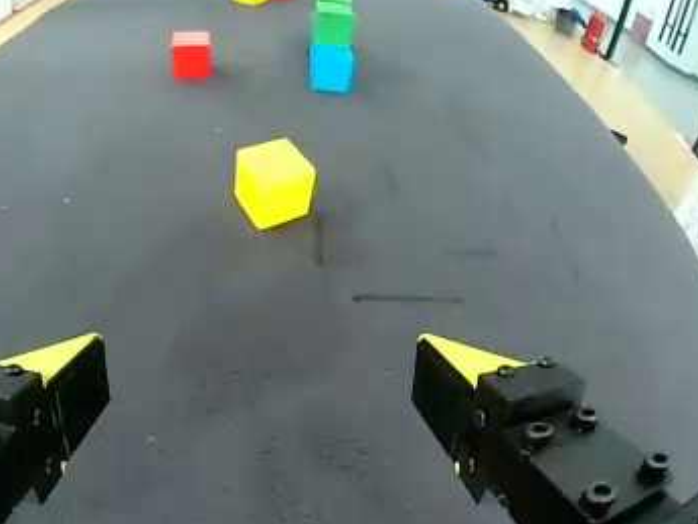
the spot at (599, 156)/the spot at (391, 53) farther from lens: The spot at (391, 53).
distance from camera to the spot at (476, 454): 8.3 centimetres.
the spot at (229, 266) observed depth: 19.3 centimetres.
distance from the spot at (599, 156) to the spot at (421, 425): 30.7 centimetres.
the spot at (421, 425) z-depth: 16.1 centimetres.
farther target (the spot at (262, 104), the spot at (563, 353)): The spot at (262, 104).
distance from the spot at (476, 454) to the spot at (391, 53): 39.8 centimetres.
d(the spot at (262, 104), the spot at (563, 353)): 25.3 centimetres.
